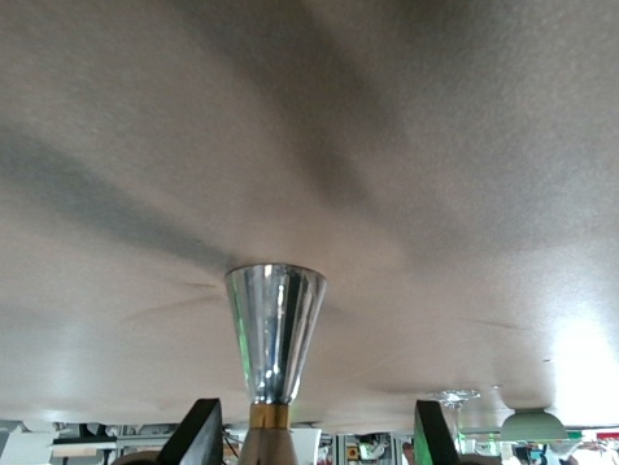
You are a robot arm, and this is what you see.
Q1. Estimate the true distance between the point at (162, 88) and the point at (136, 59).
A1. Approximately 0.008 m.

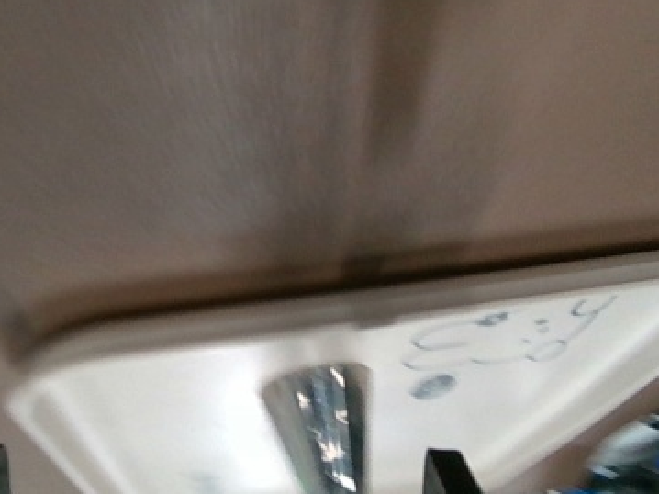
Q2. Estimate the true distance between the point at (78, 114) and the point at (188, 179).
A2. Approximately 0.029 m.

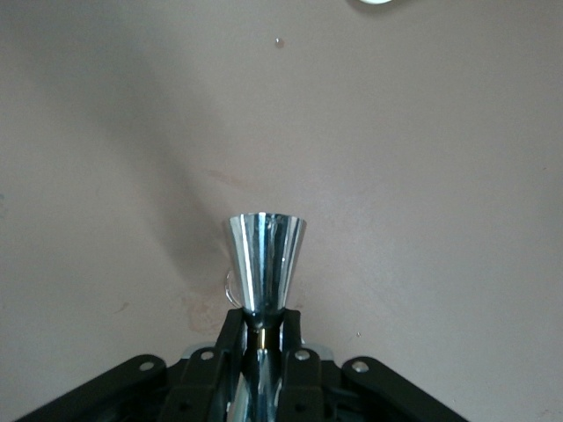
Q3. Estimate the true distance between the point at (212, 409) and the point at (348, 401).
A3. Approximately 0.044 m.

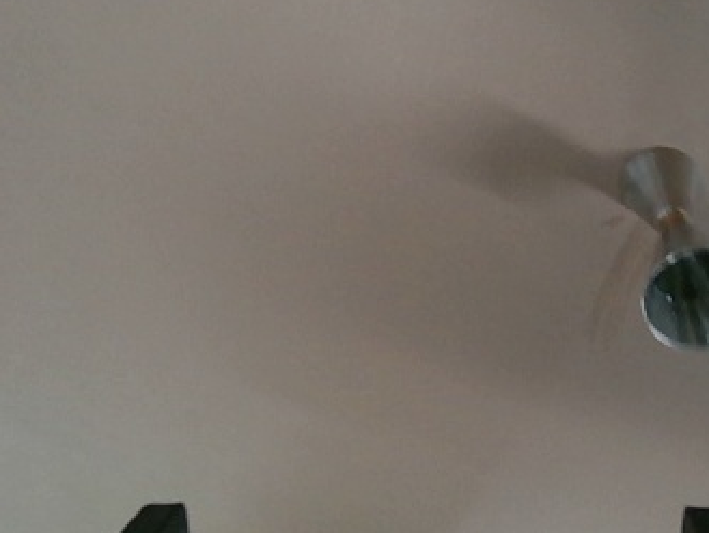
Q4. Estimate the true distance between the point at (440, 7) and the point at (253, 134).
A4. Approximately 0.115 m.

